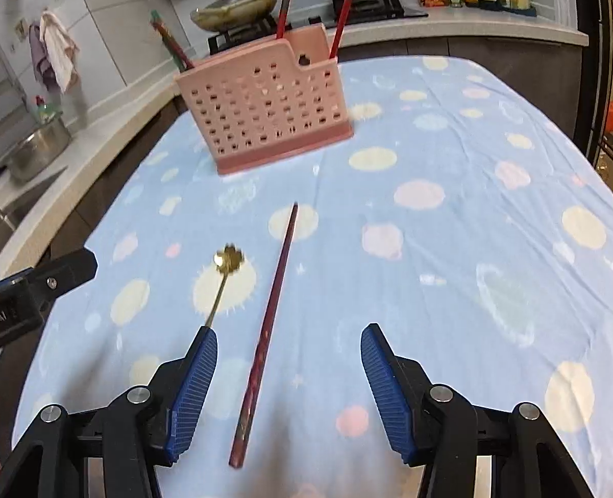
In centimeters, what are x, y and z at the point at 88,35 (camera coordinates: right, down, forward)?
(-65.5, -66.3, 62.6)

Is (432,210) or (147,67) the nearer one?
(432,210)

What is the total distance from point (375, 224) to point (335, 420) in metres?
0.165

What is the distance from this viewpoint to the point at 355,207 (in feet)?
0.959

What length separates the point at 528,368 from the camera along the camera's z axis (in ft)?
0.505

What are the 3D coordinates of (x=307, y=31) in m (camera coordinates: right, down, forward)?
(0.004, -0.271, 0.328)

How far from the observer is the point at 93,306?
29.2 cm

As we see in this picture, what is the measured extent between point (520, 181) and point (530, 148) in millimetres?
76

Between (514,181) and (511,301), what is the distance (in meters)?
0.143

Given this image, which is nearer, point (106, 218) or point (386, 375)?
point (386, 375)

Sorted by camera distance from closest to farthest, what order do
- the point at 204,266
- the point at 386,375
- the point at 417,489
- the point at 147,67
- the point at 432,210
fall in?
the point at 386,375 < the point at 417,489 < the point at 432,210 < the point at 204,266 < the point at 147,67

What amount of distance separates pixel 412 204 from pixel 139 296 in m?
0.279

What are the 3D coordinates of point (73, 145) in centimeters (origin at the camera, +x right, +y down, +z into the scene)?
(-69.1, -31.8, 72.2)

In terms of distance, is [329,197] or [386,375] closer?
[386,375]

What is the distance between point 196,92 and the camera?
320 millimetres

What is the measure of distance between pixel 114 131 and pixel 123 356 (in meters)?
0.580

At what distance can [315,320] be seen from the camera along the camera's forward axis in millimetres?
223

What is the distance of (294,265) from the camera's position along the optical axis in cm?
26.3

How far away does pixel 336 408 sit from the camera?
0.575 ft

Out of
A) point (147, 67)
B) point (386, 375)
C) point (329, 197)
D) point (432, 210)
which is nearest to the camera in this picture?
point (386, 375)

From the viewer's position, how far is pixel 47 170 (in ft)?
2.118

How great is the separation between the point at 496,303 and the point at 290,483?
17.8cm

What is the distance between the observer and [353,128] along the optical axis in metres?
0.401
